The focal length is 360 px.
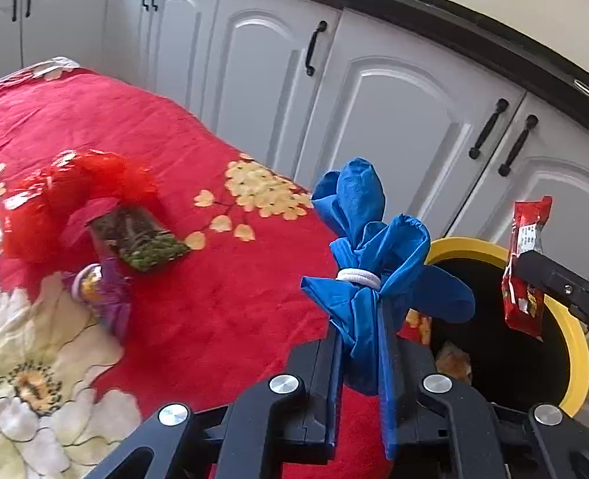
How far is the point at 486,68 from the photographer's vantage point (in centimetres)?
48.3

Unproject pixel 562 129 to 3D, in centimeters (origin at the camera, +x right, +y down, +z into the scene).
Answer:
(43.0, -18.3, 44.0)

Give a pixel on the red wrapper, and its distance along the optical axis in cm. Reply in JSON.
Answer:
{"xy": [525, 314], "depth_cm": 16.3}

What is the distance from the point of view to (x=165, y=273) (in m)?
0.241

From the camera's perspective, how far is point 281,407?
74mm

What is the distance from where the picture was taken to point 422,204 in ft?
2.277

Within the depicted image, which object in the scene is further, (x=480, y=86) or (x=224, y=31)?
(x=224, y=31)

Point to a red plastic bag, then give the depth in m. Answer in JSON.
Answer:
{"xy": [67, 200], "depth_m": 0.208}

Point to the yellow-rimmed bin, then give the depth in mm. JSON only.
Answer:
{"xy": [577, 344], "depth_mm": 327}

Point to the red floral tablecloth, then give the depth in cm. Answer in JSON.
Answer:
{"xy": [218, 304], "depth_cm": 23.5}

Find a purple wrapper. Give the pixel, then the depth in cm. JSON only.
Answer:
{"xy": [105, 295], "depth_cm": 17.5}

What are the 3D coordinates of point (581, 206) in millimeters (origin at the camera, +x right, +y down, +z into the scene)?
(491, -57, 469)

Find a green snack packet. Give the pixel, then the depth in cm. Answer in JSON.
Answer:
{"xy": [143, 240], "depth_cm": 23.4}

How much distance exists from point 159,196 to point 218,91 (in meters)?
0.761

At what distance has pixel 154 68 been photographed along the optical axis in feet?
3.655

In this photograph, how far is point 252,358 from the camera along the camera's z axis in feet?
0.694

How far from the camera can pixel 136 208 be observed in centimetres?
25.0

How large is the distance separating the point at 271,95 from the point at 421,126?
1.279 ft

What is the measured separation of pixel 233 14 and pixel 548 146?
79.4 centimetres

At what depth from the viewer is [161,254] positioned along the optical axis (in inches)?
9.51

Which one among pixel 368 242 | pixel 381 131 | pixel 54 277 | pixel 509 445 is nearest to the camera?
pixel 509 445

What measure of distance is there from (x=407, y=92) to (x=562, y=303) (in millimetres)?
556

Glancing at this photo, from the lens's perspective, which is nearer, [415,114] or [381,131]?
[415,114]
